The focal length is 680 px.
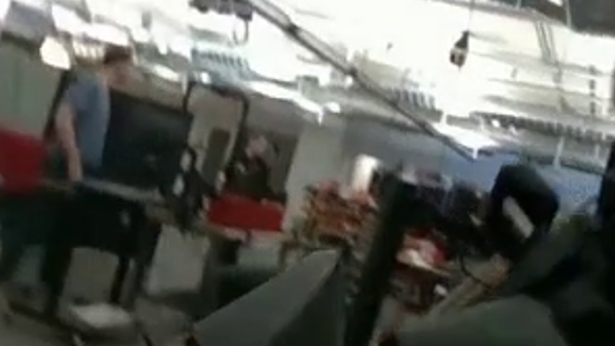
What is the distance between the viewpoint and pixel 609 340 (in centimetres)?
33.5

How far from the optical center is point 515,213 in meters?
0.433

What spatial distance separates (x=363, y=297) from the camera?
1.066 m

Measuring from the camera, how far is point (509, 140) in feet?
15.962

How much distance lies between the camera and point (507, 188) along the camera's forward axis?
0.432 m

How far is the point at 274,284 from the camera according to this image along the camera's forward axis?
0.094m

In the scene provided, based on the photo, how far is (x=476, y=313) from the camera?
1.133 feet
